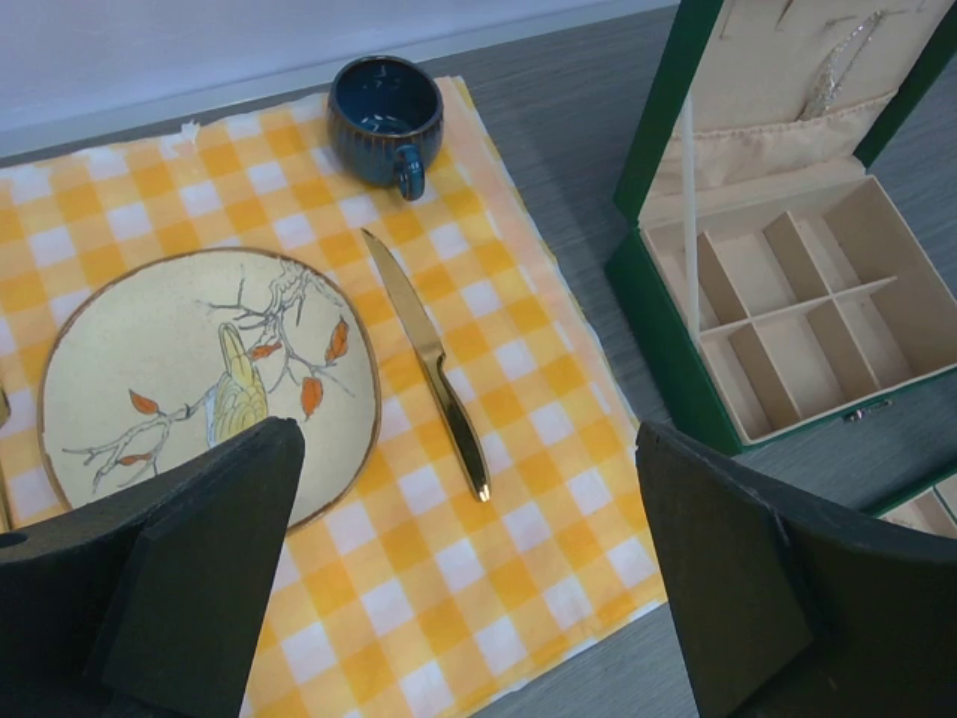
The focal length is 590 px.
With the camera's leftward direction counted as positive, is the sideways correction the gripper needs to line up with the dark blue cup positive or negative?
Answer:
positive
To push the dark blue cup toward the gripper, which side of it should your hand go on, left or right, as seen from the camera?
Answer:
left
Is a small leftward camera yaw a good way to centre the plate at pixel <211, 343>?
Answer:
yes
